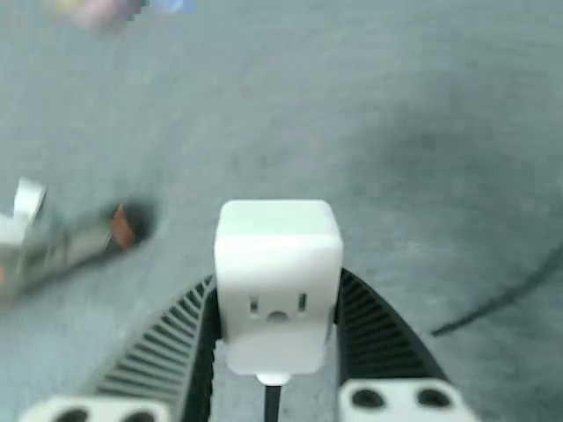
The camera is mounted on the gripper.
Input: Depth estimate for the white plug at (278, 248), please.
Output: 3.9 in
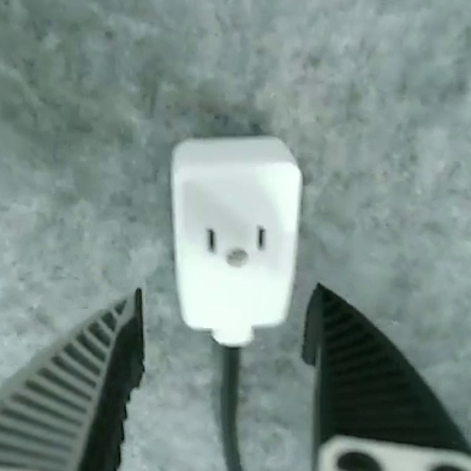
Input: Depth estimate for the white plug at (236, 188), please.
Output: 5.3 in
